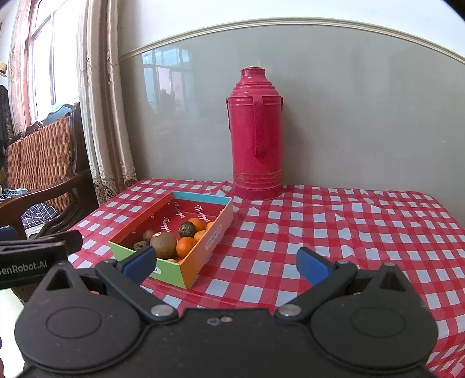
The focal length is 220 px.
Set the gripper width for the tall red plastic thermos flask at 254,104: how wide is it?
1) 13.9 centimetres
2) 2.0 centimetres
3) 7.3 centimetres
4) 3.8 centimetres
1) 13.9 centimetres
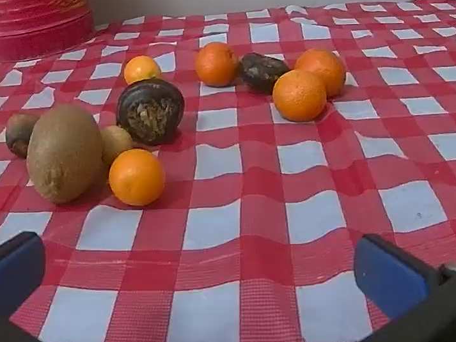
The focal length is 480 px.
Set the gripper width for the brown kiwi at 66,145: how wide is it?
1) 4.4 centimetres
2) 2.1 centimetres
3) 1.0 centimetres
1) 4.4 centimetres
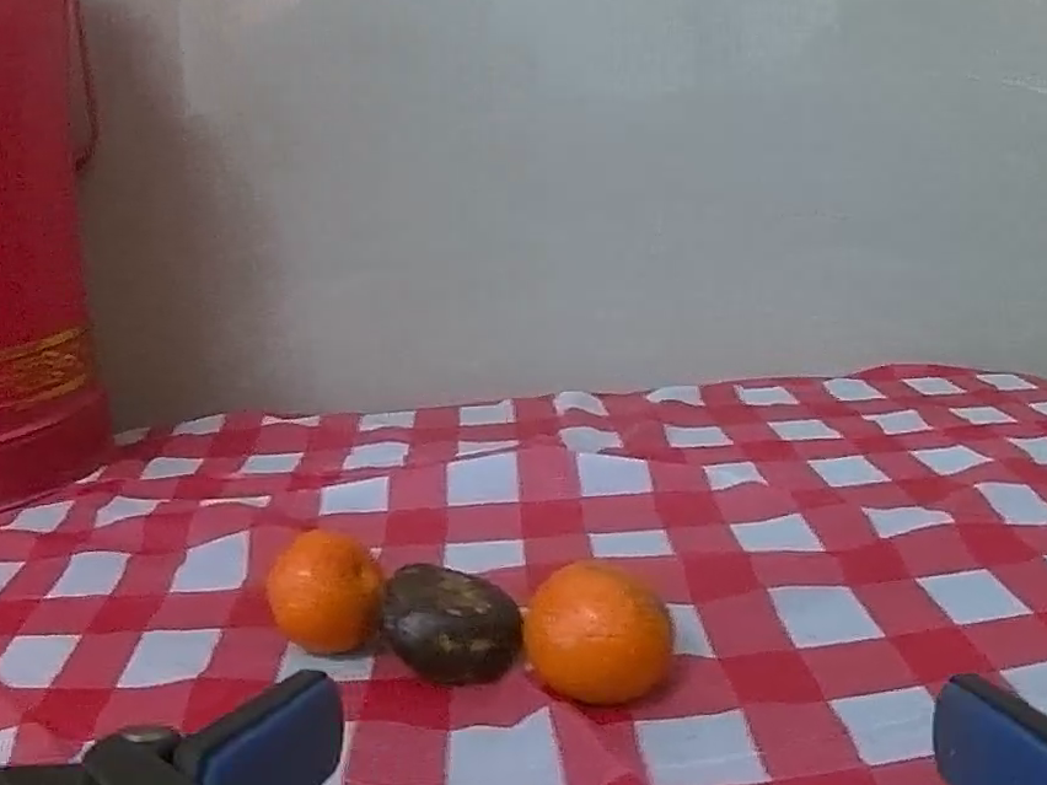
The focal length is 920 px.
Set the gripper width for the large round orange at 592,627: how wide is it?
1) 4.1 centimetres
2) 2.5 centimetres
1) 4.1 centimetres
